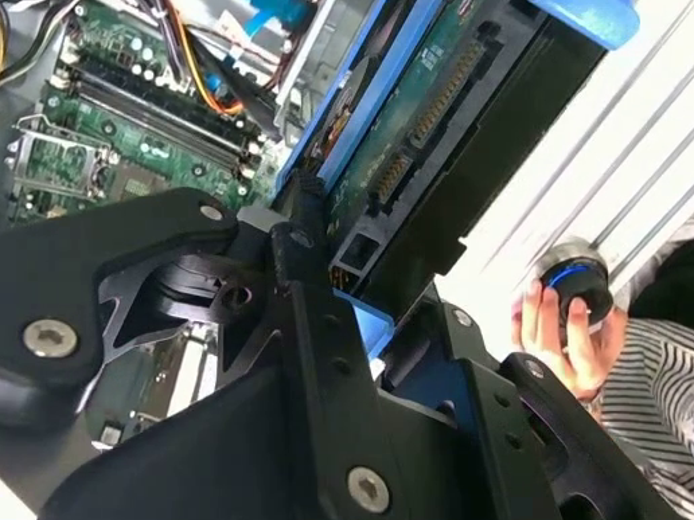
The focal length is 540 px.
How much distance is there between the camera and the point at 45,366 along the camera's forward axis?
0.199ft

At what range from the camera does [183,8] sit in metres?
0.38

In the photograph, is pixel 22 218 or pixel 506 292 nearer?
pixel 22 218

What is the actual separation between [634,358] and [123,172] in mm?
709

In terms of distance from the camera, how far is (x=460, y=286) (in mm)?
524

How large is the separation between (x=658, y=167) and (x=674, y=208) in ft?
0.16

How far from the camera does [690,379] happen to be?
2.223 feet

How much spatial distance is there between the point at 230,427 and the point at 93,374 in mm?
19

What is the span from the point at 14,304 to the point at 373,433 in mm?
50

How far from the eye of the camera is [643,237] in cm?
50.7

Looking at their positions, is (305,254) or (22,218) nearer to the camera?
(305,254)

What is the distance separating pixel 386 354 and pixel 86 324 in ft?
0.25

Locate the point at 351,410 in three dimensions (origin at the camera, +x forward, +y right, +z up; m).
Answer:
(0.074, 0.001, -0.021)

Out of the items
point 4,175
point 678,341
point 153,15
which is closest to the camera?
point 153,15

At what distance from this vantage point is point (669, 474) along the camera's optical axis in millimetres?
704

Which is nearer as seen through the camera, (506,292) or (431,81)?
(431,81)

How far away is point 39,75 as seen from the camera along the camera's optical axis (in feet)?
1.26

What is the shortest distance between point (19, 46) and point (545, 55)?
1.321 ft

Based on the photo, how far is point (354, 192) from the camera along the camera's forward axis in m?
0.13

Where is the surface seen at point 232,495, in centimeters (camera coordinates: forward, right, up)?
(6.2, -1.3, -2.8)

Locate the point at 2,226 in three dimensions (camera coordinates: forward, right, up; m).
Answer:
(0.440, -0.298, 0.029)

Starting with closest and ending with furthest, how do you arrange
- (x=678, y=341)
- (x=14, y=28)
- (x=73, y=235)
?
(x=73, y=235) < (x=14, y=28) < (x=678, y=341)

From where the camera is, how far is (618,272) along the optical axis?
52.5cm
